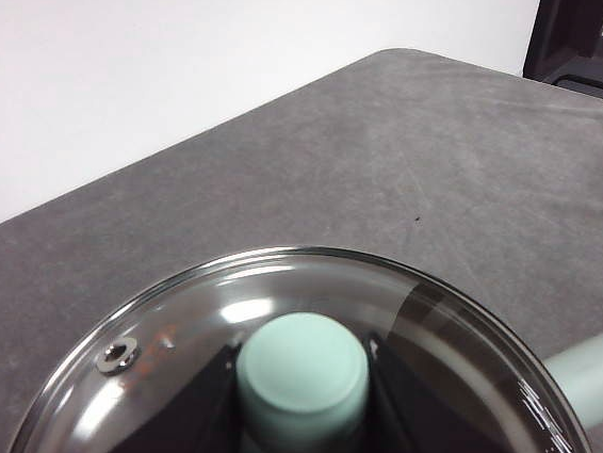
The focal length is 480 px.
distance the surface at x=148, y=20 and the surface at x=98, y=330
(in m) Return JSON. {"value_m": 0.413}
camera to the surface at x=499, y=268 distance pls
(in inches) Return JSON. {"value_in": 15.6}
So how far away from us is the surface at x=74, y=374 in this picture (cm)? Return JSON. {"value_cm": 15.4}
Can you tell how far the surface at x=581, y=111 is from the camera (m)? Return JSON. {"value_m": 0.602}
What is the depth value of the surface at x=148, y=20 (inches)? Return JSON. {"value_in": 19.2}
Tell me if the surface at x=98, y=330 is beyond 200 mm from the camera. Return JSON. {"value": false}
